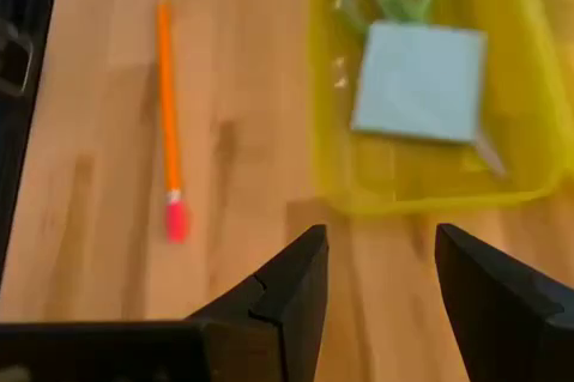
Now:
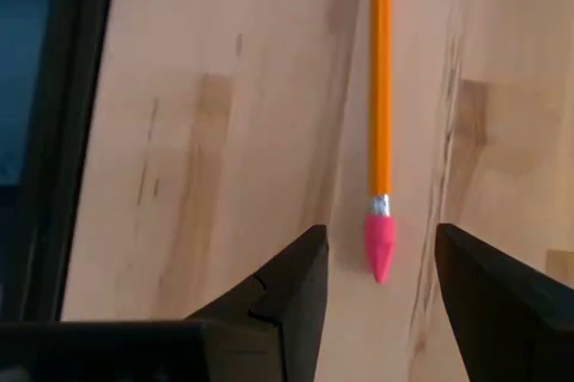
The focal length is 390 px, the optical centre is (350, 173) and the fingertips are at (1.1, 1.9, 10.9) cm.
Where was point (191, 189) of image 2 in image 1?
[70, 219]
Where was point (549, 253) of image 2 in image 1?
[284, 203]
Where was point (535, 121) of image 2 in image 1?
[264, 132]
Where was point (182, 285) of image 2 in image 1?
[65, 279]
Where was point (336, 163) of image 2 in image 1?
[149, 182]
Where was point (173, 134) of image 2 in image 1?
[62, 191]
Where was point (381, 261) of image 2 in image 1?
[177, 229]
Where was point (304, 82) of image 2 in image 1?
[131, 144]
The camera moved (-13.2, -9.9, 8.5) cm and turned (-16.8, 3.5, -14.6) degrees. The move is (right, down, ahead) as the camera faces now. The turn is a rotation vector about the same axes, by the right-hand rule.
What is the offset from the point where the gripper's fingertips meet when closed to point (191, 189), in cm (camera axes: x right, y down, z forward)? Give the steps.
Match in image 1: (70, 219)
Lens distortion: small
Without the rotation = (70, 219) rotated by (16.8, -3.5, 14.6) degrees = (33, 22)
Disparity in y = 22 - 189 = -167 px
Pixels from centre = 22 - 173 = -151 px
Depth = (focal length * move down - pixels from centre * move ahead) / disparity = (390 * (-9.9) - (-151) * 8.5) / (-167) = (-3861 - (-1283.5)) / (-167) = -2577.5 / (-167) = 15.4 cm
Right of the camera = (x - centre x) * depth / focal length = (191 - 350) * 15.4 / 390 = -6.3 cm
Down from the camera = (y - centre y) * depth / focal length = (189 - 173) * 15.4 / 390 = 0.6 cm
Offset = (right, down, depth) - fingertips = (-6.3, 0.6, 15.4) - (1.1, 1.9, 10.9) = (-7.4, -1.3, 4.5) cm
Would the fingertips close on that exact spot? no
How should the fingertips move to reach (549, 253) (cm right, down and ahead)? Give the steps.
Match in image 1: (284, 203)
Lens distortion: small
Without the rotation = (284, 203) rotated by (16.8, -3.5, 14.6) degrees = (266, 66)
Disparity in x = 266 - 549 = -283 px
Pixels from centre = 266 - 350 = -84 px
Depth = (focal length * move right - pixels from centre * move ahead) / disparity = (390 * (-13.2) - (-84) * 8.5) / (-283) = (-5148 - (-714)) / (-283) = -4434 / (-283) = 15.7 cm
Right of the camera = (x - centre x) * depth / focal length = (549 - 350) * 15.7 / 390 = 8.0 cm
Down from the camera = (y - centre y) * depth / focal length = (253 - 173) * 15.7 / 390 = 3.2 cm
Offset = (right, down, depth) - fingertips = (8.0, 3.2, 15.7) - (1.1, 1.9, 10.9) = (6.9, 1.3, 4.8) cm
Would the fingertips close on that exact spot? no
